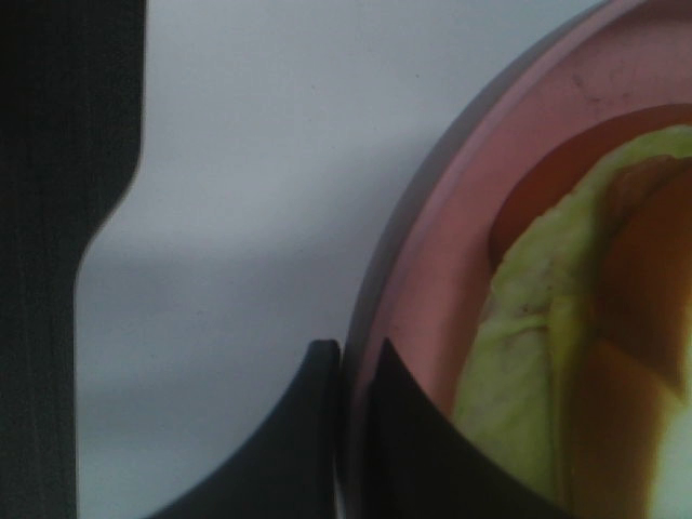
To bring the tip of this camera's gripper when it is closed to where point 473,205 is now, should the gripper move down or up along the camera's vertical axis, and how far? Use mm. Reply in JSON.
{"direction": "up", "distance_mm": 39}

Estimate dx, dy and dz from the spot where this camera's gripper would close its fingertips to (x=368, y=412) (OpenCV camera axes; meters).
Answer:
(0.004, -0.002, -0.028)

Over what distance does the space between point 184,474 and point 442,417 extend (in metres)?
0.221

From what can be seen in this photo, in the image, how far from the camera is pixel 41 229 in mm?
220

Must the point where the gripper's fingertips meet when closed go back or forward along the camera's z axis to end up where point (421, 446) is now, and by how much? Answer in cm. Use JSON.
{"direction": "back", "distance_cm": 4.4}

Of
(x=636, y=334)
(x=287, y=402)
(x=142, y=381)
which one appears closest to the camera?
(x=287, y=402)

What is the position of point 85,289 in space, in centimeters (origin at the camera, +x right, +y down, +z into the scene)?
(-11.1, 2.1, 23.2)

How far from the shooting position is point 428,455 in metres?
0.074

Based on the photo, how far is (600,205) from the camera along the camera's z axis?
126 millimetres

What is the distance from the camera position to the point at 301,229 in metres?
0.264

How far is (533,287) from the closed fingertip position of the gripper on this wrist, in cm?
4.9

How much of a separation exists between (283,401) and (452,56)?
23.2cm

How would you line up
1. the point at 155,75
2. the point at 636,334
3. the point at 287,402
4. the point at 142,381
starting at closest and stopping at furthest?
1. the point at 287,402
2. the point at 636,334
3. the point at 155,75
4. the point at 142,381

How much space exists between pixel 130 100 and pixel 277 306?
11.4 cm

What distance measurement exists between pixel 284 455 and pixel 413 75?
230mm

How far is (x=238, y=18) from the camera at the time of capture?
23.4 cm

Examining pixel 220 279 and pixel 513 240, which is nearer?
pixel 513 240

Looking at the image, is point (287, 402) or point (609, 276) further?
point (609, 276)

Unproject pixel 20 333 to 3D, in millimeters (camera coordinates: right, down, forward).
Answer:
(-134, 39, 225)

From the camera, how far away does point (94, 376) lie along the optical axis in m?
0.240

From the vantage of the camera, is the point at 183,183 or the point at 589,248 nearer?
the point at 589,248

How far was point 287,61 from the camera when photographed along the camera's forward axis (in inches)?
9.65

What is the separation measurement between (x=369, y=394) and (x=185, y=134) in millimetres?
175

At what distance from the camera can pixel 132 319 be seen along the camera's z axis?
0.792ft

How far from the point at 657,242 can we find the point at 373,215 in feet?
0.559

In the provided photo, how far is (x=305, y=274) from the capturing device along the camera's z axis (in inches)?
10.60

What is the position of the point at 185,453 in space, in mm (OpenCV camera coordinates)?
(-77, 104, 263)
